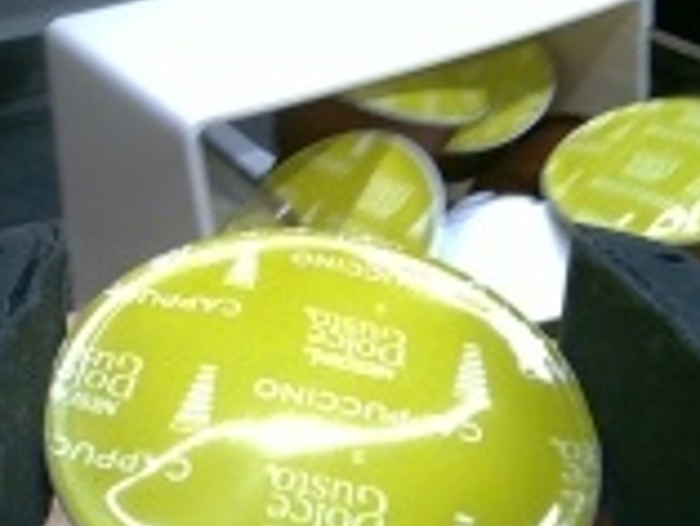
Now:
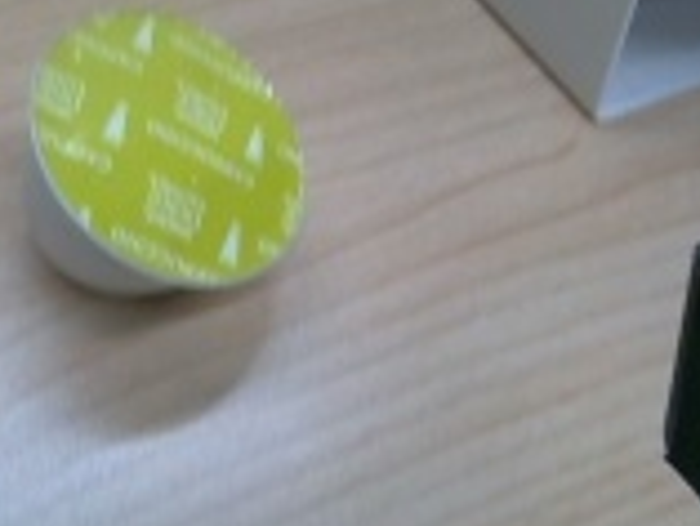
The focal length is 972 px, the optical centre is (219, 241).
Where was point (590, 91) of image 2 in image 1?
out of view
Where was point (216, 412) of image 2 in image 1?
out of view
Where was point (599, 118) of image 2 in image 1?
out of view
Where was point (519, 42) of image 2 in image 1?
out of view
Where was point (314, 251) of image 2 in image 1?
out of view
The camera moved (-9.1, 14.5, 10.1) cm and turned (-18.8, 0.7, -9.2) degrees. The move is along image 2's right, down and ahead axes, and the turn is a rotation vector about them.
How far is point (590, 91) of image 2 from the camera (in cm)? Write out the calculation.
In image 1: out of view, so can't triangulate
Estimated depth ~ 23.1 cm
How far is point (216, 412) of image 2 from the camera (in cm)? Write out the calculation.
In image 1: out of view, so can't triangulate
Estimated depth ~ 17.5 cm
